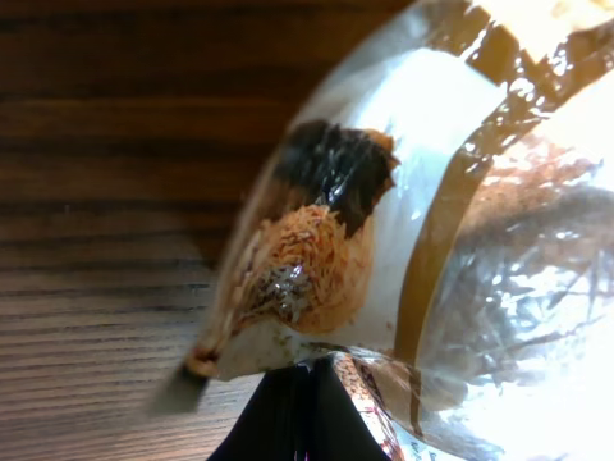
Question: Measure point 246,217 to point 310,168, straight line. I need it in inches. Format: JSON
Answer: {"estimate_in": 0.5}

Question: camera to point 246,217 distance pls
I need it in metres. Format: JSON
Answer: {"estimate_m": 0.065}

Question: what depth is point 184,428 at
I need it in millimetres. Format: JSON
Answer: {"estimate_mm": 105}

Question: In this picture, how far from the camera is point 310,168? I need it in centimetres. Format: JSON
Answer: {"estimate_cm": 6.2}

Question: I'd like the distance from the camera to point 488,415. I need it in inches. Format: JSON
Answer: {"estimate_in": 3.9}

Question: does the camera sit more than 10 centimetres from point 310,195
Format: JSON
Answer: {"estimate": false}

